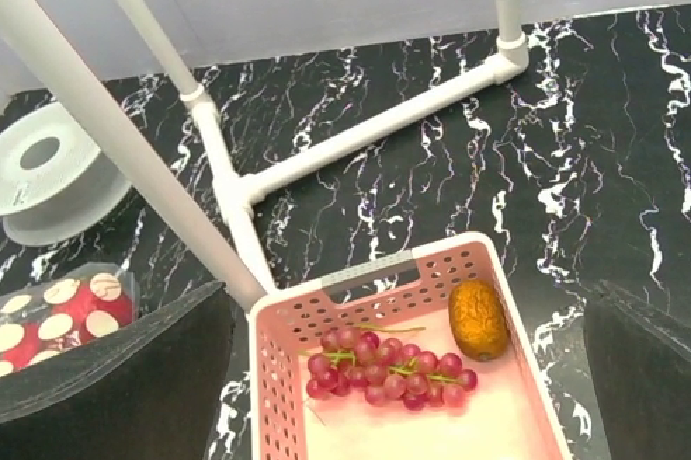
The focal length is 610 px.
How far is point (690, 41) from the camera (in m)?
0.688
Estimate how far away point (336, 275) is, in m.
0.503
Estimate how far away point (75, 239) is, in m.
0.740
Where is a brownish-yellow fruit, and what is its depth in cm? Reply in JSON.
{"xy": [476, 309], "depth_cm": 48.5}
